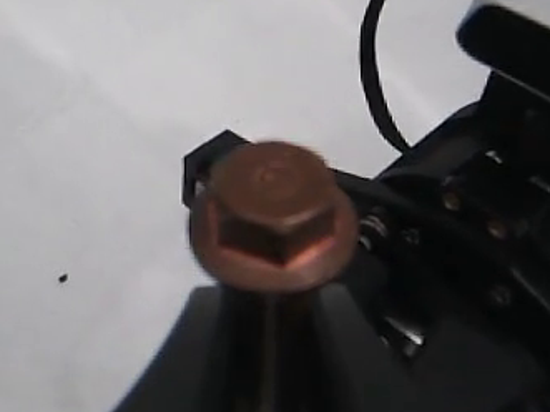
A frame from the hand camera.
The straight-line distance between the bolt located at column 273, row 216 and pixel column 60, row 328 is 26.6 cm.
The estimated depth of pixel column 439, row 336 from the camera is 19.0 cm.
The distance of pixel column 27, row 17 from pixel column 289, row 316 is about 37.6 cm.
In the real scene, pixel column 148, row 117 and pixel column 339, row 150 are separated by 18.7 cm, point to point.
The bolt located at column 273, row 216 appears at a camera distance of 9.2 cm.
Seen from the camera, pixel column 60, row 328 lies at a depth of 33.9 cm.
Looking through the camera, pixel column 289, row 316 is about 10.2 cm away.
